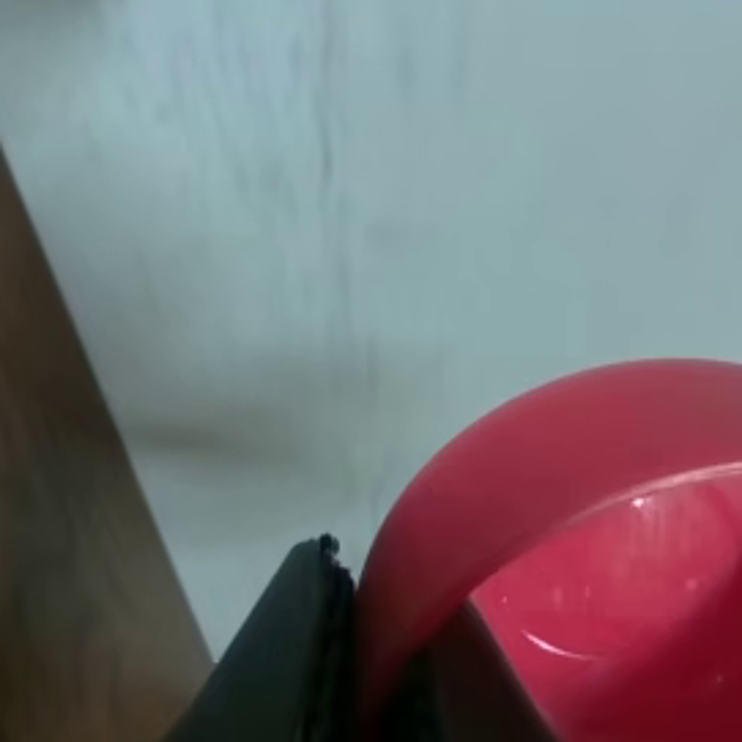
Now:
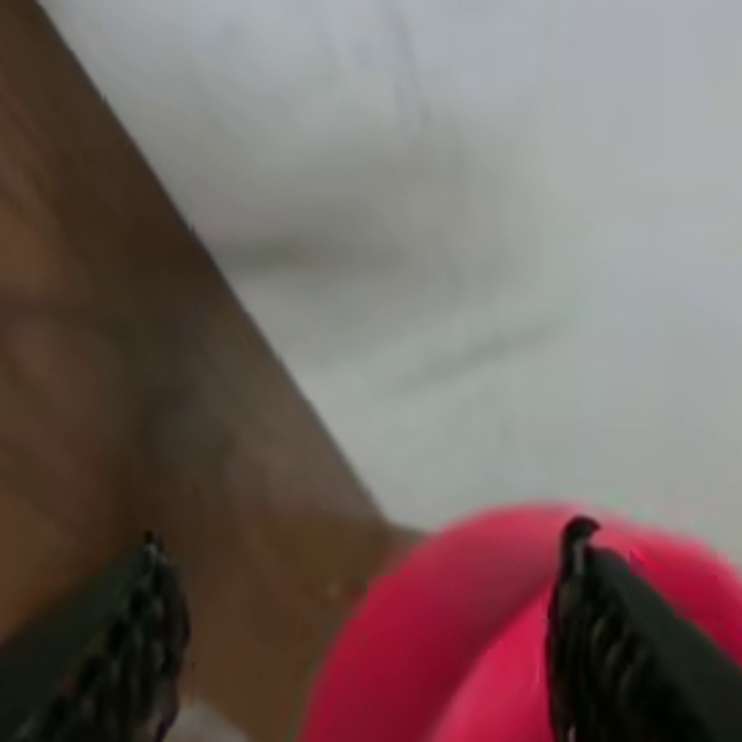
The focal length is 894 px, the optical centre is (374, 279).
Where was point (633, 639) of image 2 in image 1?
on the gripper
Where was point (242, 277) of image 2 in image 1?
[143, 452]
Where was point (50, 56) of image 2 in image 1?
[14, 228]
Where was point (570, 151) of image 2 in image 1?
[475, 399]
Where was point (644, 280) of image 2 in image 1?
hidden
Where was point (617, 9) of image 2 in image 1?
[532, 295]
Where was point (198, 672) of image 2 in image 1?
out of view
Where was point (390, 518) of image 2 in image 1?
hidden
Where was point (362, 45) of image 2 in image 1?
[307, 277]
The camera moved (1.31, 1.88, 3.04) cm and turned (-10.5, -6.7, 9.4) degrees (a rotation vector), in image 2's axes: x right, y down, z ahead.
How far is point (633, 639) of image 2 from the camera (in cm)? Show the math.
Same point in image 1: it moves with the camera, so can't triangulate
Depth by eye ≈ 7.3 cm
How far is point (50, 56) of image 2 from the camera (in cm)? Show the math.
Same point in image 1: (14, 228)
Lens distortion: small
Without the rotation = (14, 228) rotated by (10.5, 6.7, -9.4) degrees = (107, 117)
Parallax in y = 117 - 56 = 61 px
Pixels from centre = 117 - 279 = -162 px
Depth = (focal length * move down - pixels from centre * move ahead) / parallax = (894 * 1.88 - (-162) * 3.04) / 61 = (1680.72 - (-492.48)) / 61 = 2173.2 / 61 = 35.6 cm
